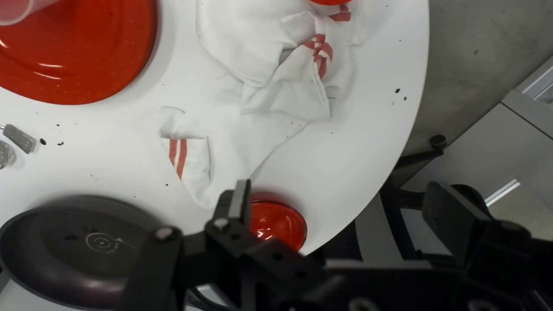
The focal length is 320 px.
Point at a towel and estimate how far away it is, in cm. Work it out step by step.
Position in the image: (279, 41)
Endpoints: (218, 60), (351, 60)
Size in the image = 351 - 218 = 133 px
True size ~ 17.7 cm
Depth = focal length * true size / size in the image = 320 * 17.7 / 133 = 42.6 cm
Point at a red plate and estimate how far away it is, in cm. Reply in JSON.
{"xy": [75, 51], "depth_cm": 39.7}
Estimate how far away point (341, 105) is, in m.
0.464
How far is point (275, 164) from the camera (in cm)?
51.9
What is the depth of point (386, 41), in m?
0.415
